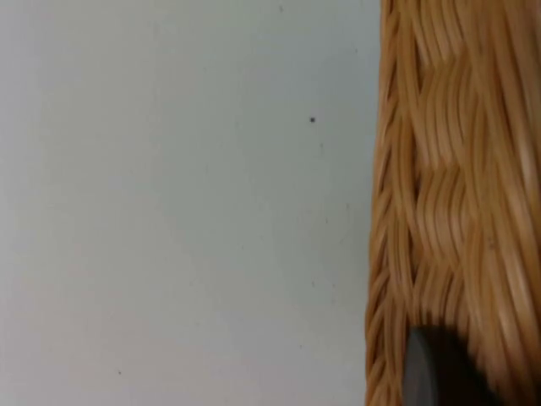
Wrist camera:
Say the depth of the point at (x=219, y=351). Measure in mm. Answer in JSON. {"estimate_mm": 236}
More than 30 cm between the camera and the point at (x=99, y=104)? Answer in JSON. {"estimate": false}
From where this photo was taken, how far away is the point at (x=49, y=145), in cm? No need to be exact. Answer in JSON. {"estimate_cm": 21}
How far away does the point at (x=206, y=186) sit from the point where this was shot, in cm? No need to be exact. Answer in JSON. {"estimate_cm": 23}
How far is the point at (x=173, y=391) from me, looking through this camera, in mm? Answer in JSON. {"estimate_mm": 228}
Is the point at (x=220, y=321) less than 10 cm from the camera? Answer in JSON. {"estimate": false}
